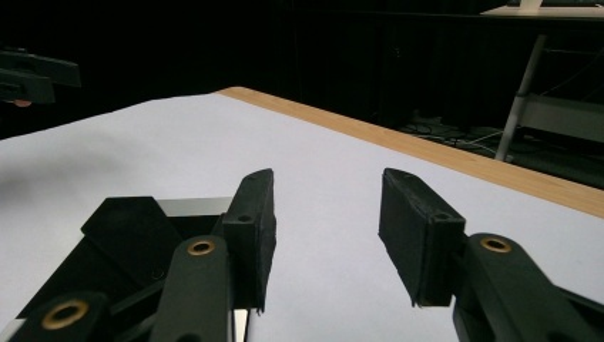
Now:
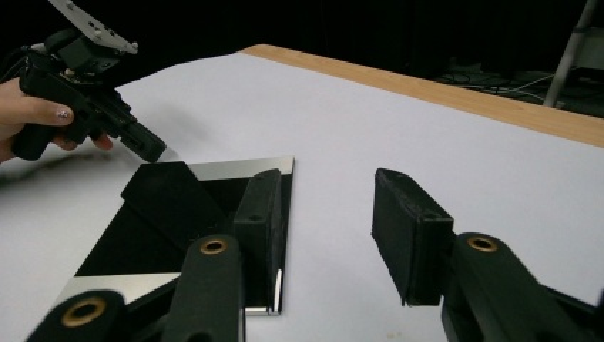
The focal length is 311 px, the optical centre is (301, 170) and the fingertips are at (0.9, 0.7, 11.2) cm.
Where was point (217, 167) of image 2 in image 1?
[186, 204]
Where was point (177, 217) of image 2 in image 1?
[141, 253]
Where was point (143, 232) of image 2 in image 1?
[102, 269]
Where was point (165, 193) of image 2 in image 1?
[130, 228]
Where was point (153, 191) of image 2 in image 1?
[116, 226]
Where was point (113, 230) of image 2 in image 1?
[68, 265]
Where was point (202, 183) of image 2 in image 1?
[171, 219]
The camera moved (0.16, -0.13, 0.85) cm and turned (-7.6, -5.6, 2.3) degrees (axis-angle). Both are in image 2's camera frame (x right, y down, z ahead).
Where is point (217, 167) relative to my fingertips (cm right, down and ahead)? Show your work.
Match in image 1: (186, 204)
Lens distortion: small
With the camera's turn undone = (186, 204) rotated by (7.6, 5.6, -2.3) degrees = (221, 166)
Shift in x = 221 - 217 = 4 px, too small to triangulate
Estimated depth ~ 31.6 cm
Right of the camera = (x - centre x) * depth / focal length = (217 - 301) * 31.6 / 311 = -8.5 cm
Down from the camera = (y - centre y) * depth / focal length = (167 - 170) * 31.6 / 311 = -0.3 cm
Offset = (right, down, depth) - fingertips = (-8.5, -0.3, 31.6) - (0.9, 0.7, 11.2) = (-9.4, -1.0, 20.4) cm
Between the fingers? no
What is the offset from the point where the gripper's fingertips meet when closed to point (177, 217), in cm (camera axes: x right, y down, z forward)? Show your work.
Match in image 1: (141, 253)
Lens distortion: small
With the camera's turn undone = (141, 253) rotated by (7.6, 5.6, -2.3) degrees = (184, 213)
Shift in x = 184 - 177 = 7 px, too small to triangulate
Estimated depth ~ 25.9 cm
Right of the camera = (x - centre x) * depth / focal length = (177 - 301) * 25.9 / 311 = -10.3 cm
Down from the camera = (y - centre y) * depth / focal length = (217 - 170) * 25.9 / 311 = 3.9 cm
Offset = (right, down, depth) - fingertips = (-10.3, 3.9, 25.9) - (0.9, 0.7, 11.2) = (-11.2, 3.2, 14.7) cm
Between the fingers? no
